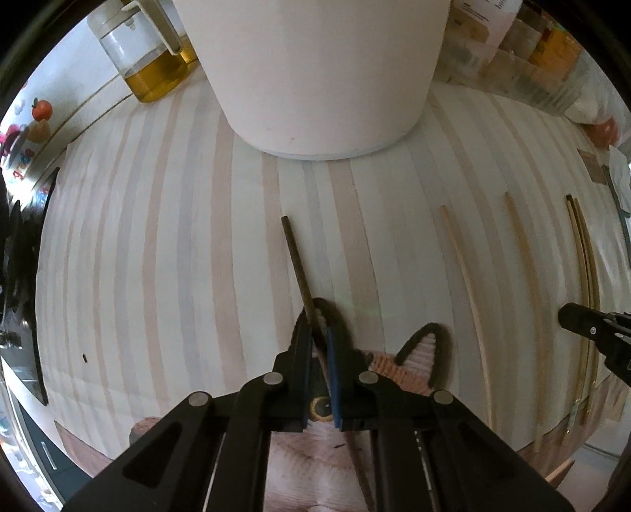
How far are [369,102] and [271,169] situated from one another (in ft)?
0.259

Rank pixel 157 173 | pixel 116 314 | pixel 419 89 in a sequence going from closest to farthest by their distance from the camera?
pixel 419 89 → pixel 116 314 → pixel 157 173

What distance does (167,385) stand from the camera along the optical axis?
0.418 ft

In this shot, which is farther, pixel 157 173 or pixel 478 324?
pixel 157 173

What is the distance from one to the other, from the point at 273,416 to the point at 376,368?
7.7 cm

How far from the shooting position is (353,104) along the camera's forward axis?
107mm

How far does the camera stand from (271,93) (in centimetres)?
9.7

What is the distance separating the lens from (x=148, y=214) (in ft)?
0.509

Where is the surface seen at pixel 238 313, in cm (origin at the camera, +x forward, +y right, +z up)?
(13.5, -4.6, -2.8)

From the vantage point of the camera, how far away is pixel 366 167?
0.149 metres

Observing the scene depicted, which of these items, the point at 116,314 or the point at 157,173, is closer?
the point at 116,314

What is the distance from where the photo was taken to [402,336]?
12.7 centimetres

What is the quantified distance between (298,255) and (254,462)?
4.37 inches

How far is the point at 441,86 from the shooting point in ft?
0.543

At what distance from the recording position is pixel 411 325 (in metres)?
0.127

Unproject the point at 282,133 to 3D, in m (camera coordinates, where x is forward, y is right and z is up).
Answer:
(0.127, -0.021, 0.079)

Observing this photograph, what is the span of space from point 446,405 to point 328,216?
0.118 meters
